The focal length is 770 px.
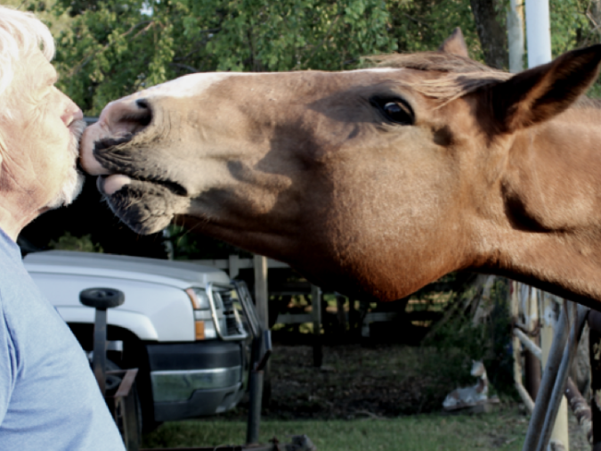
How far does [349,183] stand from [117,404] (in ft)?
8.78

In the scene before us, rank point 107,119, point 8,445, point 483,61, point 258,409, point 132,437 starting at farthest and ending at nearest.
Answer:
point 483,61
point 258,409
point 132,437
point 107,119
point 8,445

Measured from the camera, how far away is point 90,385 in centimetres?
147

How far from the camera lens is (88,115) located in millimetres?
8380

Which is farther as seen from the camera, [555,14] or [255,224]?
[555,14]

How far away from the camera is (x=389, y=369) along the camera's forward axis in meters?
11.6

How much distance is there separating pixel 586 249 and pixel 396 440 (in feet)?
19.5

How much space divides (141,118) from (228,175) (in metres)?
0.23

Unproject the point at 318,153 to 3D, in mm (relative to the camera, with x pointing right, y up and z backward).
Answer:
(39, 159, -1737)

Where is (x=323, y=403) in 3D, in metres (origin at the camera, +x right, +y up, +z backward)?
(0.28, -2.20, -9.48)

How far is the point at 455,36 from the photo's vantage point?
7.50ft

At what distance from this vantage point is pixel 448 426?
7.95 m

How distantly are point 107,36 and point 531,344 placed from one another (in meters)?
7.21

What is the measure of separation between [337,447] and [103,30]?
640 cm

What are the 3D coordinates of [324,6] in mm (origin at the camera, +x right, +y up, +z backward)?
(244, 2289, -8270)

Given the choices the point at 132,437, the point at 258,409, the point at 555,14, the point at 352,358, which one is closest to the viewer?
the point at 132,437

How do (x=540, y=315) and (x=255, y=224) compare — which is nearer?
(x=255, y=224)

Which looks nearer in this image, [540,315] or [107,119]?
[107,119]

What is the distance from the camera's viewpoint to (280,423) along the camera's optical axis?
8.06 m

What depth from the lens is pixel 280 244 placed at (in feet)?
5.88

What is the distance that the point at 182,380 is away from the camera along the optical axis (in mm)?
5602

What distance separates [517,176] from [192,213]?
0.73m

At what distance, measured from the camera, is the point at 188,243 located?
11.0 meters
